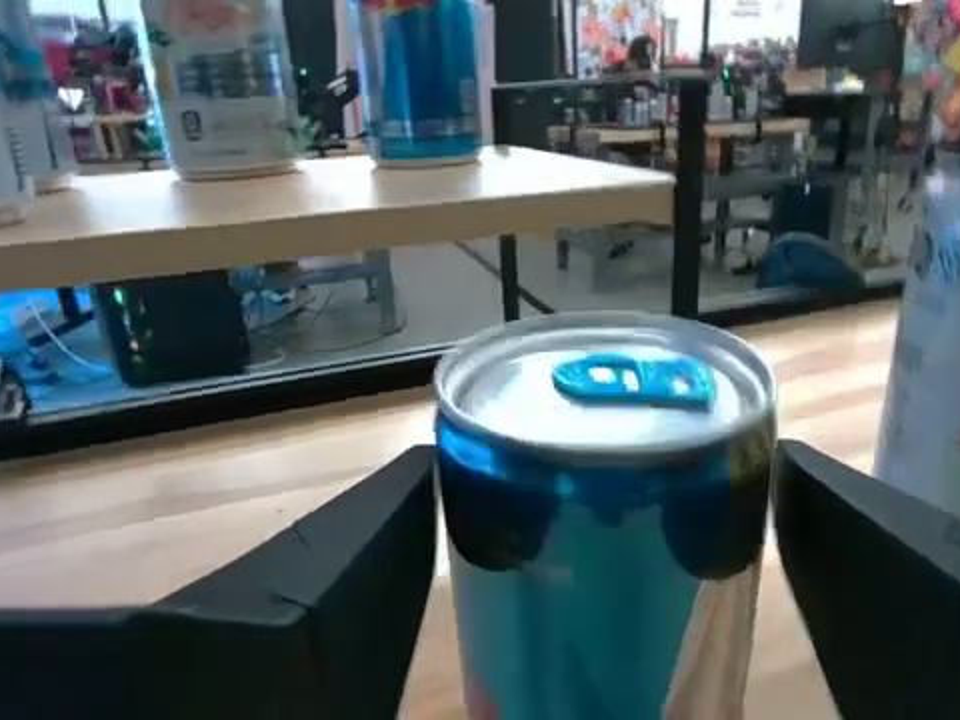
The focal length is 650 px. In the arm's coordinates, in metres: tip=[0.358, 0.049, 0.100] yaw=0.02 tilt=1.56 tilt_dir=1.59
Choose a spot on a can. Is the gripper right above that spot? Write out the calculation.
Can: at (603, 501)
Where the gripper would land: (601, 478)
Offset right in the picture: about -0.003 m
Offset up in the picture: about -0.027 m
Picture right, in the arm's axes = (cos(yaw), sin(yaw)) = (cos(0.02), sin(0.02)) = (1.000, 0.020)
Picture up, in the arm's axes = (-sin(yaw), cos(yaw)) = (-0.020, 1.000)
Move = offset right * picture right + offset up * picture up = -0.003 * (1.000, 0.020) + (-0.027) * (-0.020, 1.000) = (-0.002, -0.027) m
Goal = tip + move = (0.358, 0.049) + (-0.002, -0.027) = (0.356, 0.022) m
Distance to move = sqrt((-0.002)^2 + (-0.027)^2) = 0.027 m
Lined up (within 0.02 m)? 0.027 >= 0.02, so no
